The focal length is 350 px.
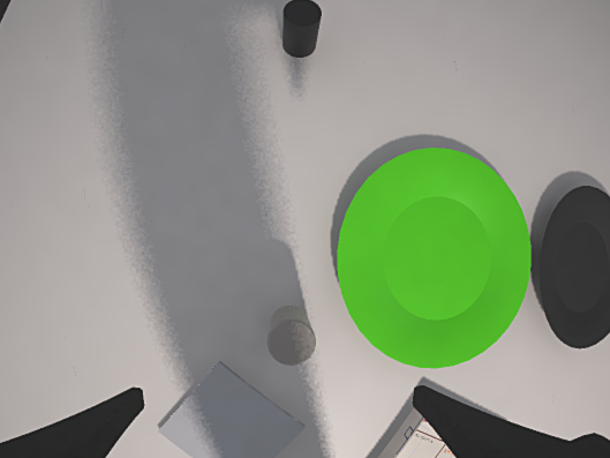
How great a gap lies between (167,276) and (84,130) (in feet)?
0.558

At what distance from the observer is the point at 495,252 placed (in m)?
0.306

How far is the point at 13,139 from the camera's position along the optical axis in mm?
285

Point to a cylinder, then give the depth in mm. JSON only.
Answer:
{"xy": [291, 336], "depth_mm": 234}

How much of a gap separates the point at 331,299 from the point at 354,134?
0.486 ft

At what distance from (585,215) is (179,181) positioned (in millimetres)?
435

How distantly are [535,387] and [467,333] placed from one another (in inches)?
5.29

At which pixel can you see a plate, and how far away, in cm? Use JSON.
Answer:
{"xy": [434, 257], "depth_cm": 30.3}

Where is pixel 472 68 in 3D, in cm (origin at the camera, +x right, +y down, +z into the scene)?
(18.0, -17.4, 32.4)

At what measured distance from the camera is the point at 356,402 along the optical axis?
0.294 m

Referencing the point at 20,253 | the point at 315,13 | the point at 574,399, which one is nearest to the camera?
the point at 315,13

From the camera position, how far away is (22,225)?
11.06 inches

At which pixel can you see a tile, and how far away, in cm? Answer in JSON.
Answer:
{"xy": [231, 427], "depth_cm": 27.9}

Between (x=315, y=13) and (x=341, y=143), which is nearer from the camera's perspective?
(x=315, y=13)

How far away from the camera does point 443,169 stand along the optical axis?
30.0 centimetres

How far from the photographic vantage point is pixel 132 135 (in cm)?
29.5

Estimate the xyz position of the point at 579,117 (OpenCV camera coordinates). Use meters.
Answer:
(0.344, -0.144, 0.333)

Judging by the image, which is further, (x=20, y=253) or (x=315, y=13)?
(x=20, y=253)

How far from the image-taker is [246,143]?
30.2 cm

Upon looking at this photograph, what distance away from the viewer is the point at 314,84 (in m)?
0.309
